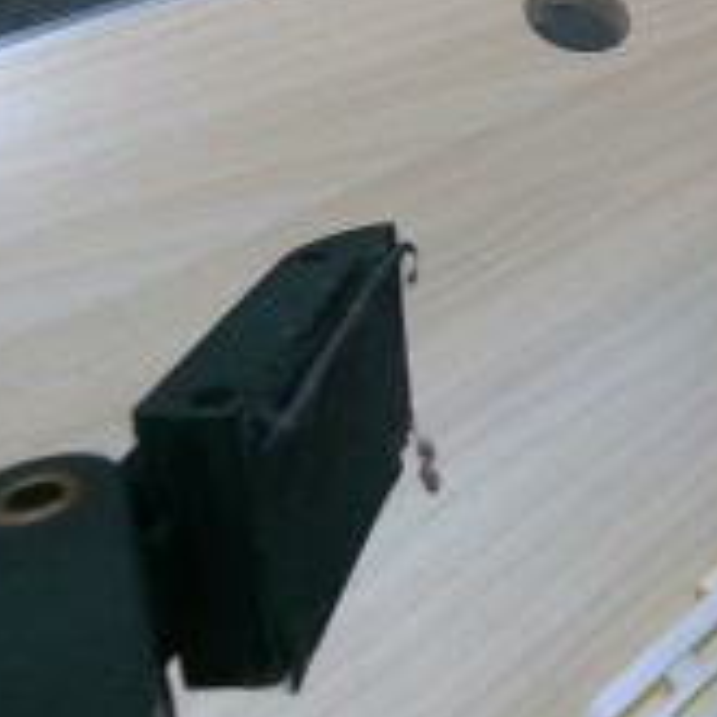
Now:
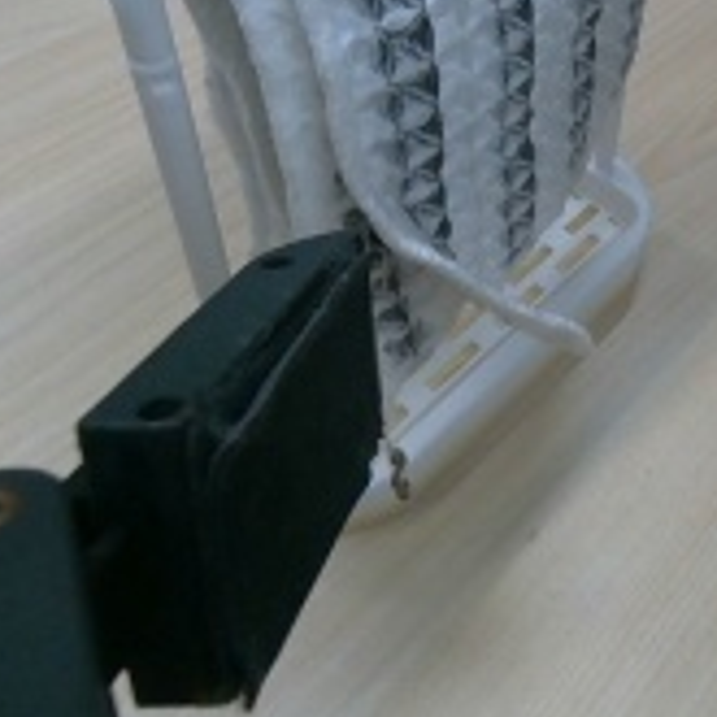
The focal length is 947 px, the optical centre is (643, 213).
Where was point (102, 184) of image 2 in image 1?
[429, 390]
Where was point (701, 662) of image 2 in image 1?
out of view
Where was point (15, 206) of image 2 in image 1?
hidden
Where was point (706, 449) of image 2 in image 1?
out of view
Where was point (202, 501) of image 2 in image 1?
on the gripper
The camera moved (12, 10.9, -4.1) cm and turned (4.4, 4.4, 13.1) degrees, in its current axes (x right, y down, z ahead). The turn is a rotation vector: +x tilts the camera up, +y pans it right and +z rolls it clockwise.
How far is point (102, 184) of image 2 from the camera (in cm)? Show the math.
Same point in image 1: (429, 390)
Lens distortion: small
Without the rotation = (429, 390) rotated by (-4.4, -4.4, -13.1) degrees = (403, 525)
Parallax in y = 525 − 184 = 341 px
Pixels from centre = 525 − 213 = 312 px
Depth = (focal length × move down − pixels from centre × move ahead) ÷ parallax = (947 × 10.9 − 312 × (-4.1)) ÷ 341 = (10322.3 − (-1279.2)) ÷ 341 = 11601.5 ÷ 341 = 34.0 cm
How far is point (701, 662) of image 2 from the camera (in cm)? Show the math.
Same point in image 1: out of view, so can't triangulate
Depth ≈ 25.8 cm
